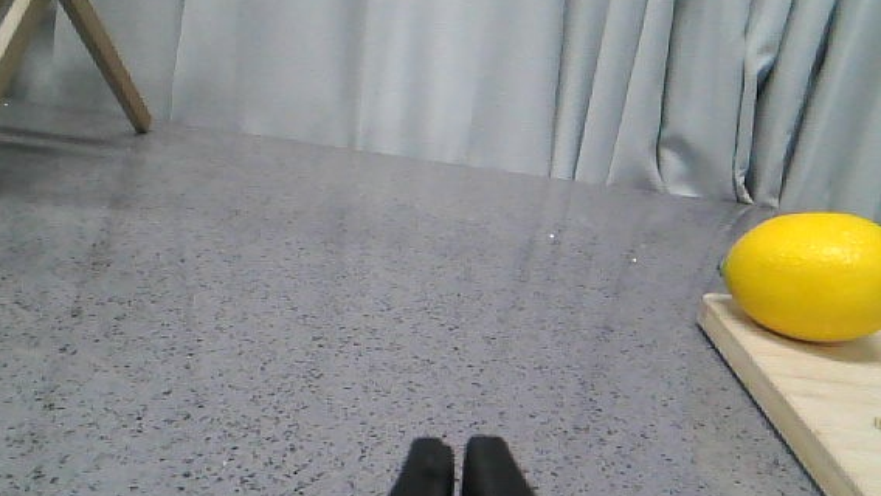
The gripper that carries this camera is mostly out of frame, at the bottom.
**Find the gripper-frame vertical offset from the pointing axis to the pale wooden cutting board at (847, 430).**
down 9.8 centimetres

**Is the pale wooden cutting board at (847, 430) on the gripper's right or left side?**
right

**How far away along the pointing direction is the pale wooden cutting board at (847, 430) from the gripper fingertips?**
about 17.3 centimetres

